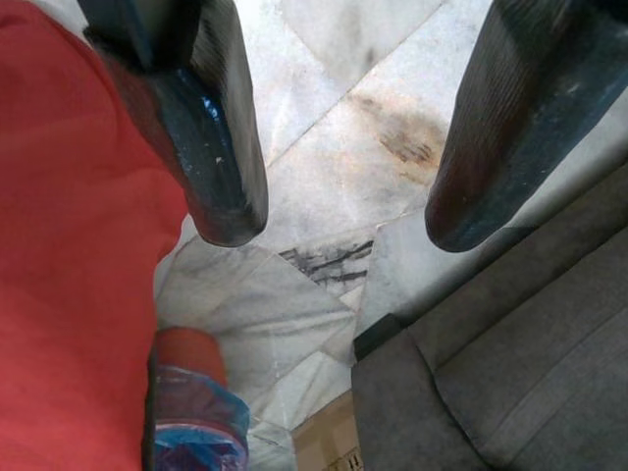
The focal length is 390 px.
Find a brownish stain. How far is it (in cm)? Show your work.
Location: (413, 137)
Endpoints: (383, 144), (425, 116)
Apparent size = sqrt((425 - 383)^2 + (144 - 116)^2) = 50 px
Actual size: about 9.2 cm
Distance from the camera = focal length * actual size / apparent size = 390 * 9.2 / 50 = 71.8 cm
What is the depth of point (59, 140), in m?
0.38
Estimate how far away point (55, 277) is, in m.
0.30
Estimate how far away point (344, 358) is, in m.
1.01
